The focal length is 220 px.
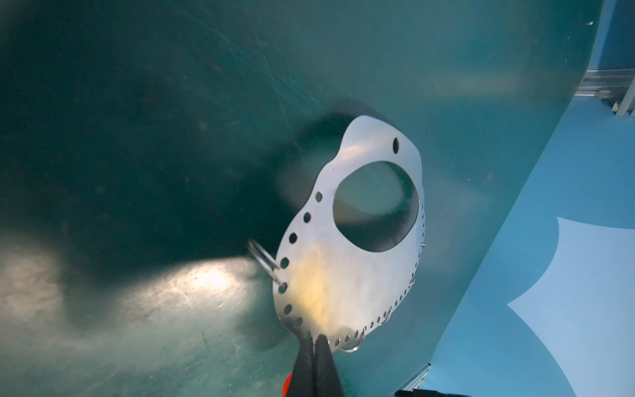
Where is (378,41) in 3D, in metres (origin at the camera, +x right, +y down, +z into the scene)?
(0.031, -0.078, 0.104)

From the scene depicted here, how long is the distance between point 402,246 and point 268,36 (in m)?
0.172

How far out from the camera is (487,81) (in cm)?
18.9

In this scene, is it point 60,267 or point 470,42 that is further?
point 470,42

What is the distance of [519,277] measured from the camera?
0.504 metres

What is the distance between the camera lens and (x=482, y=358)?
1.762 feet

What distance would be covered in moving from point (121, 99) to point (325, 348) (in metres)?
0.098

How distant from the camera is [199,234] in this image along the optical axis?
0.286ft

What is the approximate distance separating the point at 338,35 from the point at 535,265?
2.124 ft

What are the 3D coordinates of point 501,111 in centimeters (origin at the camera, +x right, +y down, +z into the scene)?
(19.9, -10.7, 23.4)

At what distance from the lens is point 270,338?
0.139 meters

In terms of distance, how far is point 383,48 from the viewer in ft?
0.353

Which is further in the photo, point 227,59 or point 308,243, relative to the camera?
point 308,243

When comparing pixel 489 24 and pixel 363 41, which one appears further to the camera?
pixel 489 24

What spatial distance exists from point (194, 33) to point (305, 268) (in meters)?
0.101

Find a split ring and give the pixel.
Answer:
(264,256)

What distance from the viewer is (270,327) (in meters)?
0.135

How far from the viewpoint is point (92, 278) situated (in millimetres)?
71
